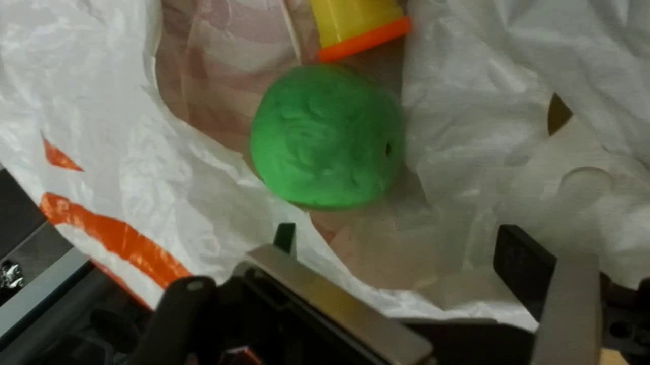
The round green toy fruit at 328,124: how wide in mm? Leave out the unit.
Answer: 76
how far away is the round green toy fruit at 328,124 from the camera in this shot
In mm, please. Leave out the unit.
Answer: 161
